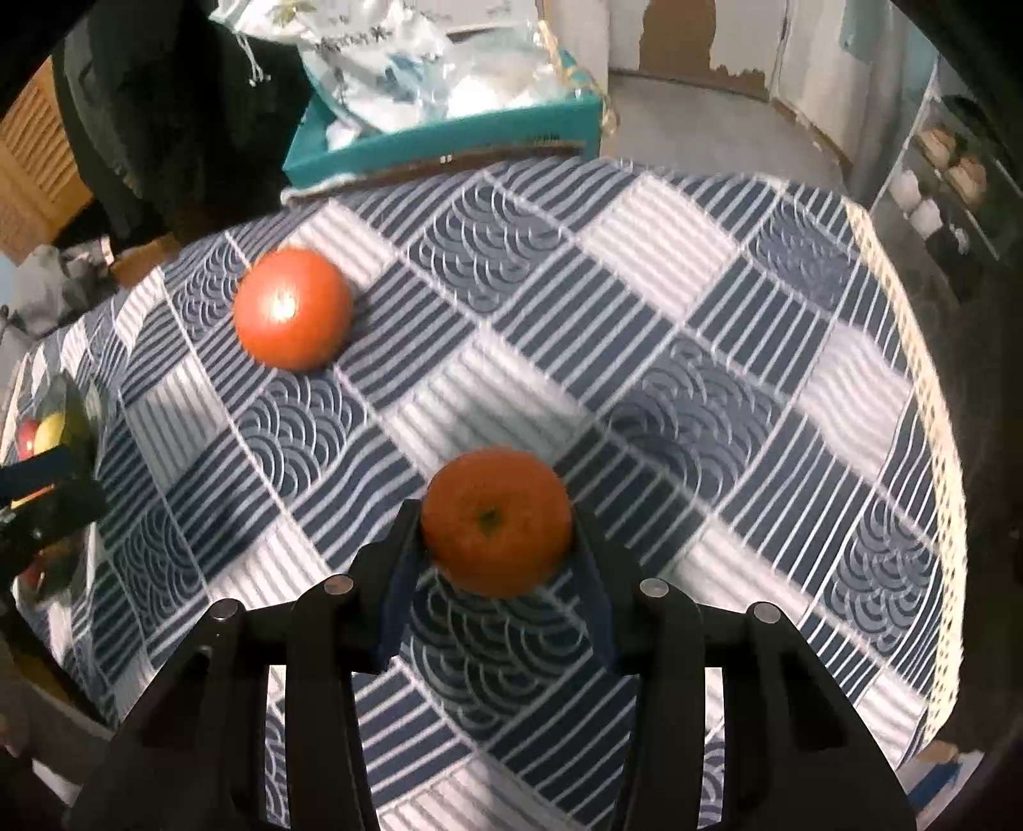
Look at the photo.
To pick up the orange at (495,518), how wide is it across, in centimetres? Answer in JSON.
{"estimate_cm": 4.0}
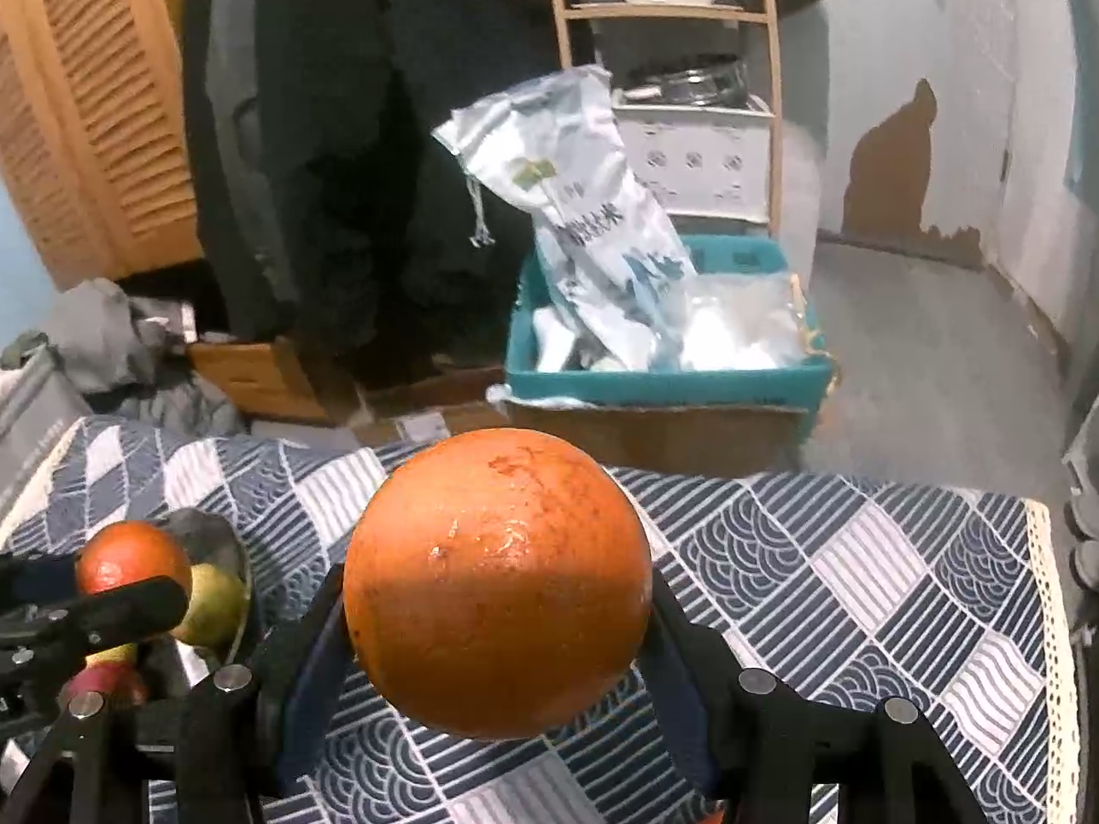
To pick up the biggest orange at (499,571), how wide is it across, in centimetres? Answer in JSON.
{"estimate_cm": 5.7}
